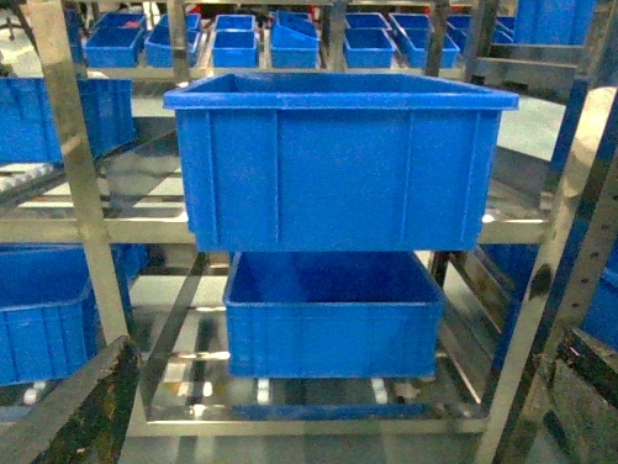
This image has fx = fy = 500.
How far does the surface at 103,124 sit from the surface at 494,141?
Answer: My estimate is 87.2 cm.
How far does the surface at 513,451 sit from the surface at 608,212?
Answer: My estimate is 56.4 cm.
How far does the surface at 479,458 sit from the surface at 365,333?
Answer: My estimate is 33.2 cm.
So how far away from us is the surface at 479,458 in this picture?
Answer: Approximately 96.5 cm.
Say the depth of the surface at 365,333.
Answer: Approximately 96.0 cm.
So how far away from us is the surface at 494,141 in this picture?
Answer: Somewhere near 51.8 cm.
